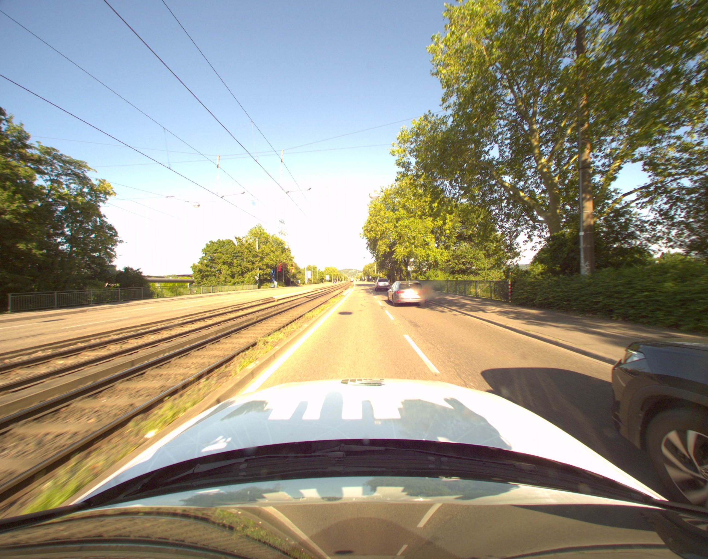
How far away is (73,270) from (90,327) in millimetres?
14816

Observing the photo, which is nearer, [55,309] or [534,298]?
[534,298]

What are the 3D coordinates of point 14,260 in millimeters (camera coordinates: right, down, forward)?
(-22861, -1155, 17607)

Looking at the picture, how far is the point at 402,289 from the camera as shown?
1387 centimetres

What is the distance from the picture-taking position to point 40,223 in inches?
713

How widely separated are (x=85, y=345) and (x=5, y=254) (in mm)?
19008

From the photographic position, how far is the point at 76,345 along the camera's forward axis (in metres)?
7.52

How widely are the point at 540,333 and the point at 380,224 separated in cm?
3842

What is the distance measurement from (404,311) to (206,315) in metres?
10.2

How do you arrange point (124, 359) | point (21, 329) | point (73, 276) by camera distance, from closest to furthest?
point (124, 359), point (21, 329), point (73, 276)

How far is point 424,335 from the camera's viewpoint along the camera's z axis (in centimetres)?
716

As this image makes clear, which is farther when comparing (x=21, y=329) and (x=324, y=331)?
(x=21, y=329)

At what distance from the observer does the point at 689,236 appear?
30.1 ft

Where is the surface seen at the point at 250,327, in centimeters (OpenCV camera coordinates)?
(-408, 186, 1000)

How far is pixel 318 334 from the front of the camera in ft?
24.6

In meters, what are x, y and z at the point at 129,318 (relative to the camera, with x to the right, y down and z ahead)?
(-11.06, 1.95, 12.78)

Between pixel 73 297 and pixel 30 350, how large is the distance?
19207 mm

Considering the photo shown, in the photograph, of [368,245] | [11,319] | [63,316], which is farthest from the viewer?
[368,245]

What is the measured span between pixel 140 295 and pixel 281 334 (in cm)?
2644

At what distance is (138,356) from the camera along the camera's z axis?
19.3 feet

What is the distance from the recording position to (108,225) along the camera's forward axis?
95.6 ft

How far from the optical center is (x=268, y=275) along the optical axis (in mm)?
63351
